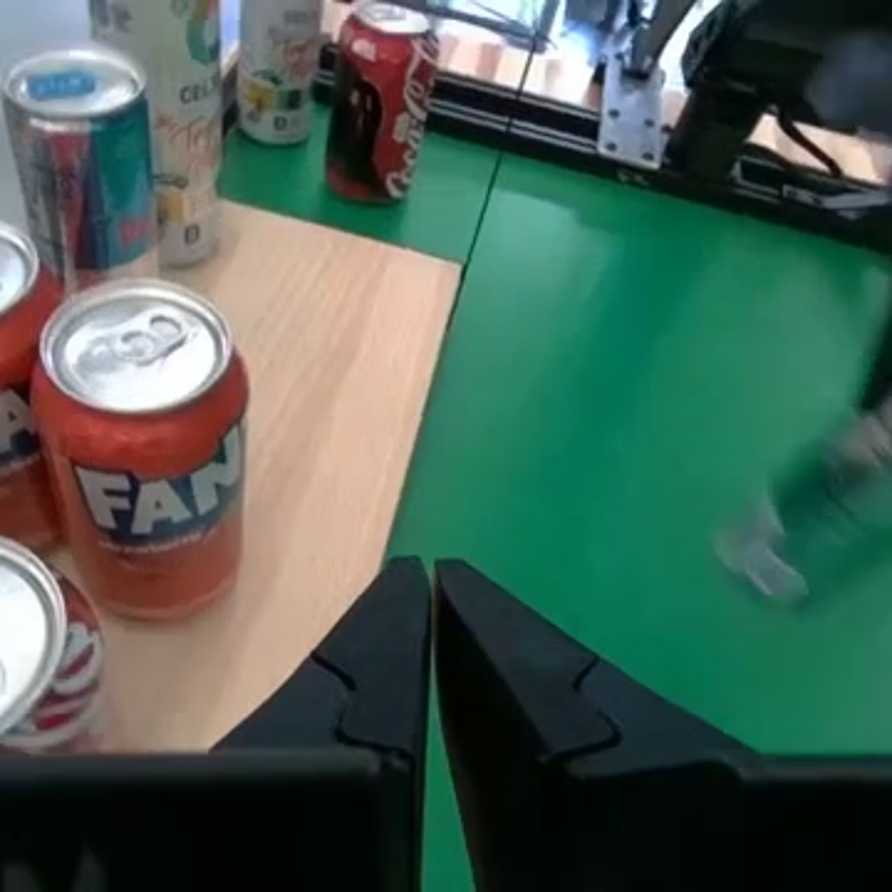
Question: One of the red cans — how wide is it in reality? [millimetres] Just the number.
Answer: 58

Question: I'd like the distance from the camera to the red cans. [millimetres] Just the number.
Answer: 224

